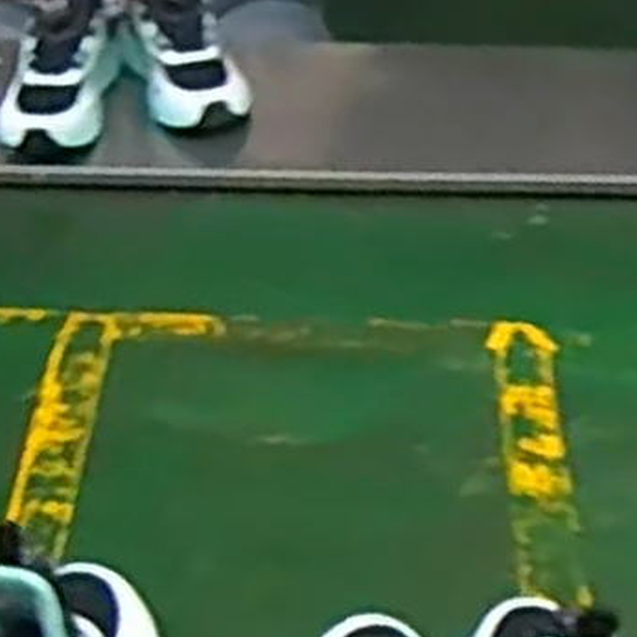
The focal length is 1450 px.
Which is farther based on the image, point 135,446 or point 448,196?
point 448,196

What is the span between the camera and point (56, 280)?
3.944 feet

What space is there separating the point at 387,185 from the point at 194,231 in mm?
162

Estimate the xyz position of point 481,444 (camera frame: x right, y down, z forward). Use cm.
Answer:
(10.1, 7.9, 91.4)

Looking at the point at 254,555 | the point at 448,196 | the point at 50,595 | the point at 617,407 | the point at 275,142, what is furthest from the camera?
the point at 275,142

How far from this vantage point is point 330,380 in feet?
3.198

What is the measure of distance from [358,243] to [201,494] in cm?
36.0

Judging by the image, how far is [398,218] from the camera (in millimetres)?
1177

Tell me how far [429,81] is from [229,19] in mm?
225

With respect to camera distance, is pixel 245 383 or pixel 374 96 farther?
pixel 374 96

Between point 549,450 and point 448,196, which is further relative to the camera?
point 448,196

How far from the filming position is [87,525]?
2.811 ft

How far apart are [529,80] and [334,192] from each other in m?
0.510

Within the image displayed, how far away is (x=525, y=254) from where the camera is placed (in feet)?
3.789

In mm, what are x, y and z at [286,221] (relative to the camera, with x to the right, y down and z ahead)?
(-27, -79, 1194)

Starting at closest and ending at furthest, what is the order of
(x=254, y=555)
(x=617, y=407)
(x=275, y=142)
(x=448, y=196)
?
(x=254, y=555) → (x=617, y=407) → (x=448, y=196) → (x=275, y=142)

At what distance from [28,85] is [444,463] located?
0.484 m

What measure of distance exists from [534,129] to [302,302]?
1.789 ft

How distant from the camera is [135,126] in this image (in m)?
1.274

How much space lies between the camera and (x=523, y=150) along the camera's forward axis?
164.5cm

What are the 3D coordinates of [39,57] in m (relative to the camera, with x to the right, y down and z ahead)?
(-0.222, -0.208, 1.157)

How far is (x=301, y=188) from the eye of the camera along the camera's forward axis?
118.1 cm

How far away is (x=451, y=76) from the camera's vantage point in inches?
62.90
